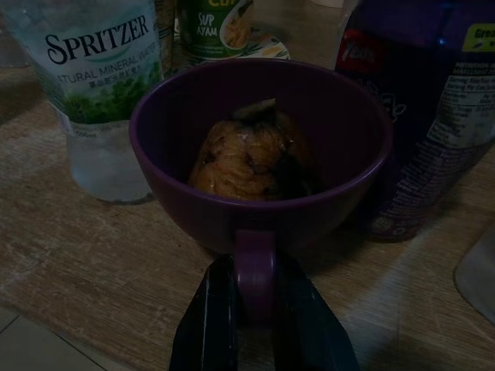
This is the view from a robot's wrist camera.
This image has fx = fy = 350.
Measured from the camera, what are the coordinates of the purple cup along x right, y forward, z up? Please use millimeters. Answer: [-16, 156, 47]
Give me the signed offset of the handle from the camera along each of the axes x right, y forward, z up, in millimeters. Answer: [10, 97, -13]
